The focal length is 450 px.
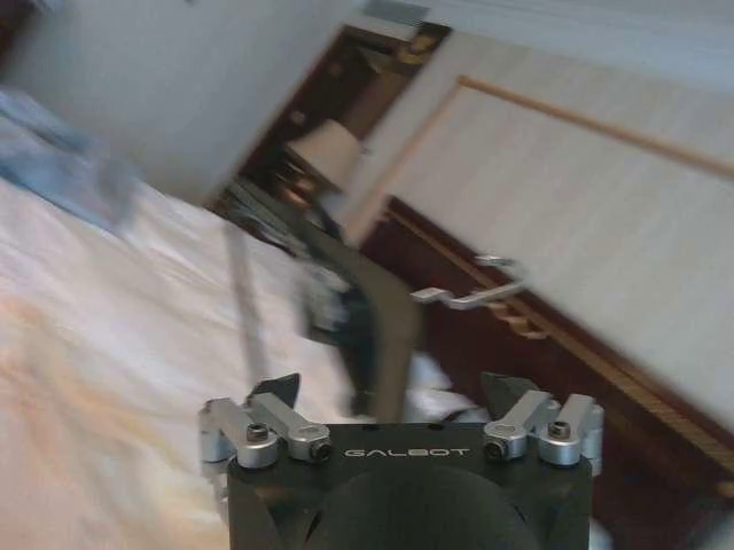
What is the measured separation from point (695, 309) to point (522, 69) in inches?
59.33

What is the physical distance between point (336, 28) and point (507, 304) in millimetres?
2848

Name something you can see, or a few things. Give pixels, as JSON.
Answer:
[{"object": "hanger", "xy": [384, 331]}]

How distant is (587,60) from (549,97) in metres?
0.240

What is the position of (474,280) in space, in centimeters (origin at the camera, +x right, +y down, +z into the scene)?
(47.1, -1.0, 203.7)

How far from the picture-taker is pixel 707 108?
178.7cm

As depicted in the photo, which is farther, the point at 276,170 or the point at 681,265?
the point at 276,170

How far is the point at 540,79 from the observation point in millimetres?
2286

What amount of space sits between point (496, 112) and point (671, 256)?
1.163 meters

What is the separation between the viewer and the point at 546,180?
2.077m

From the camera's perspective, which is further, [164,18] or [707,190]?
[164,18]

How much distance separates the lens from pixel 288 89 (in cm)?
364.3

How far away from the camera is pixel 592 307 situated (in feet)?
5.765

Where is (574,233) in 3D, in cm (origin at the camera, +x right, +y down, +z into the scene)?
(87.0, -21.0, 192.0)

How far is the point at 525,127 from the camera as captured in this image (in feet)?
7.347

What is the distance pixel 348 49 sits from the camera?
139.90 inches

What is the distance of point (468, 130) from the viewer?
8.058ft

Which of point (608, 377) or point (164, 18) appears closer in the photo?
point (608, 377)
